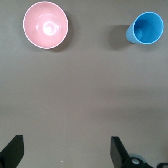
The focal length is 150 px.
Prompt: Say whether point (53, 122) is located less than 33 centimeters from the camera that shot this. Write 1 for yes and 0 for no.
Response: 0

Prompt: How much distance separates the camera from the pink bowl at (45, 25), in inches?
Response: About 18.8 inches

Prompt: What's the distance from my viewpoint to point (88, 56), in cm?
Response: About 51.0 centimeters

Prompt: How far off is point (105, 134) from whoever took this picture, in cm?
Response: About 56.1 centimeters

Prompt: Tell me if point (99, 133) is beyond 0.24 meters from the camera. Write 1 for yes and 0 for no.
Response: 1

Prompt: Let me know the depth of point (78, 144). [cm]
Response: About 56.6 centimeters

